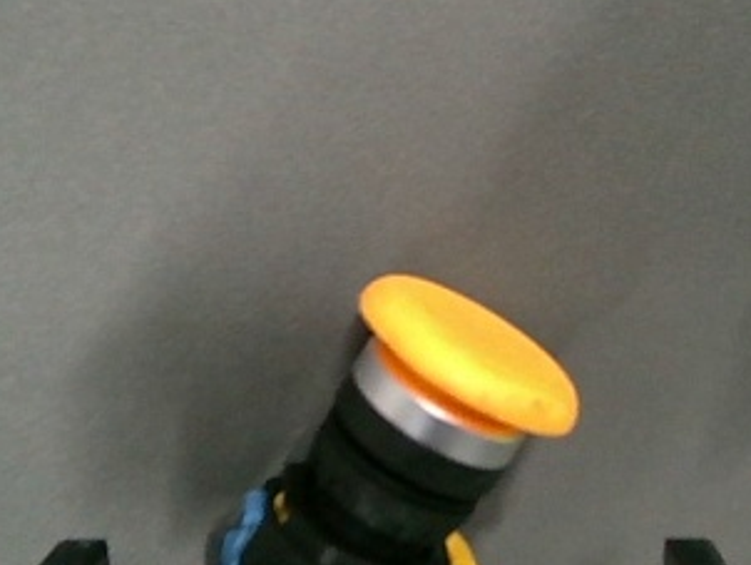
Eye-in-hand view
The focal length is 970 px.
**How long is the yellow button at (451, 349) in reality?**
roughly 0.038 m

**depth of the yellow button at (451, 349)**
roughly 0.143 m

